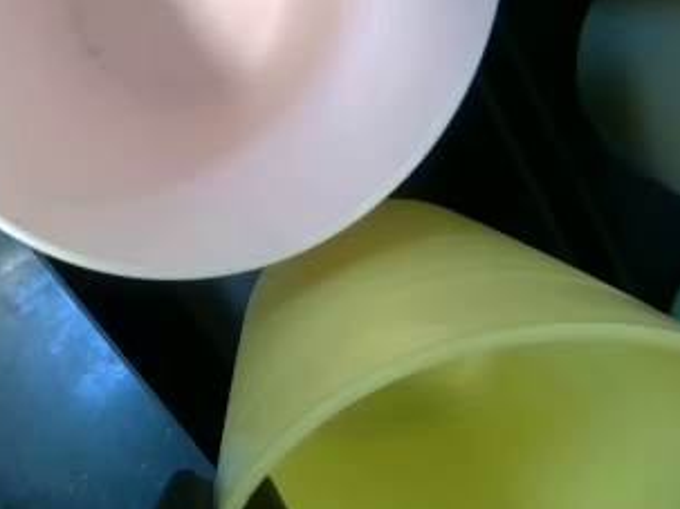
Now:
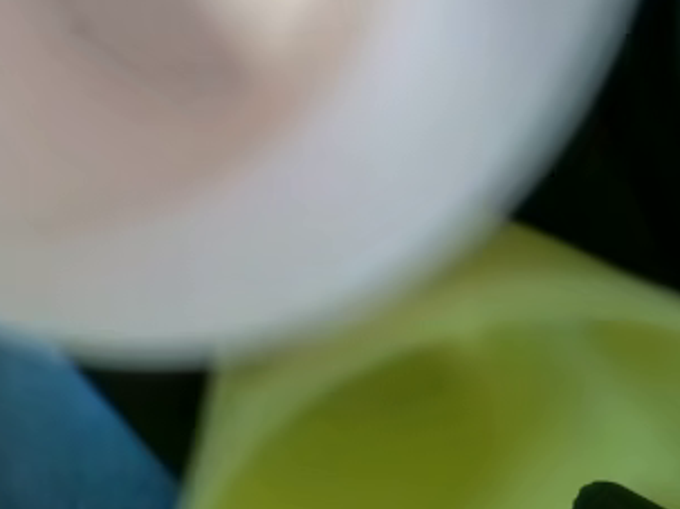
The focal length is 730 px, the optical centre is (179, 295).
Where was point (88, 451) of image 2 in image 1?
[91, 420]
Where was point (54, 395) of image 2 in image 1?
[62, 364]
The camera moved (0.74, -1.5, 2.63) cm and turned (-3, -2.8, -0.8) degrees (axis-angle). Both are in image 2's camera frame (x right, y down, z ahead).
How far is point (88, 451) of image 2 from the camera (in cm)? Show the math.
Match in image 1: (91, 420)
Lens distortion: small
With the camera's turn undone = (91, 420) rotated by (3, 2.8, 0.8) degrees = (126, 379)
Shift in y = 379 - 451 = -72 px
Pixels from centre = 379 - 295 = 84 px
Depth = (focal length * move down - pixels from centre * move ahead) / shift = (730 * (-1.5) - 84 * 2.63) / (-72) = (-1095 - 220.92) / (-72) = -1315.92 / (-72) = 18.3 cm
